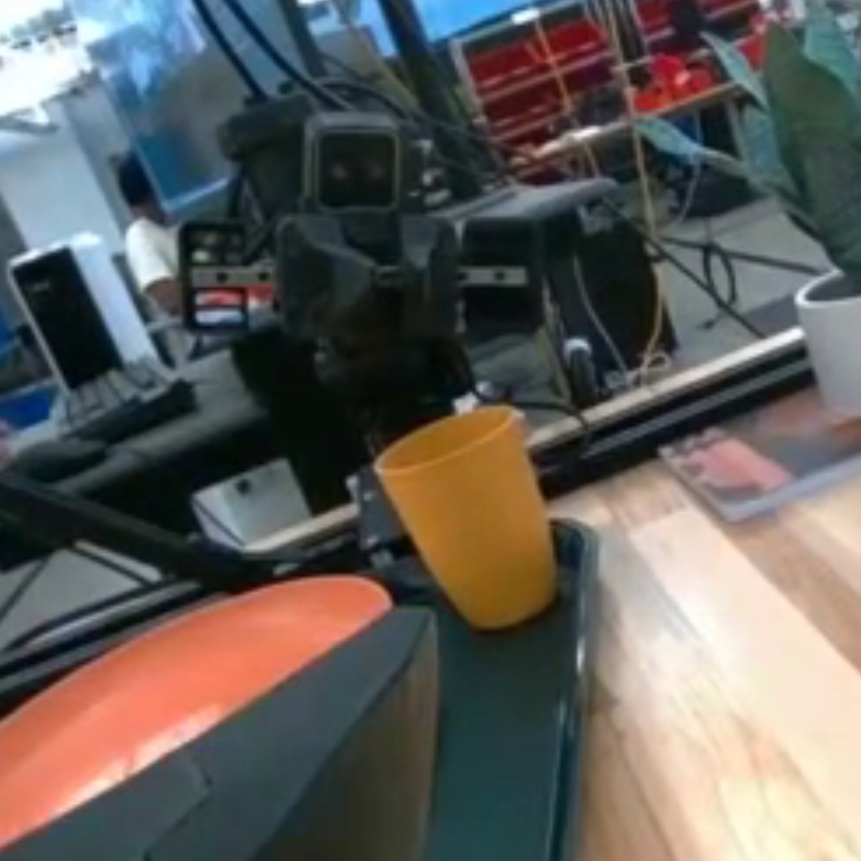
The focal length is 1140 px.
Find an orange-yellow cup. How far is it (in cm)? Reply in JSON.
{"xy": [456, 474], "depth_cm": 57.5}
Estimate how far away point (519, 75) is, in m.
4.269
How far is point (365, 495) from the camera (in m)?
0.840
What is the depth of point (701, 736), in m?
0.456
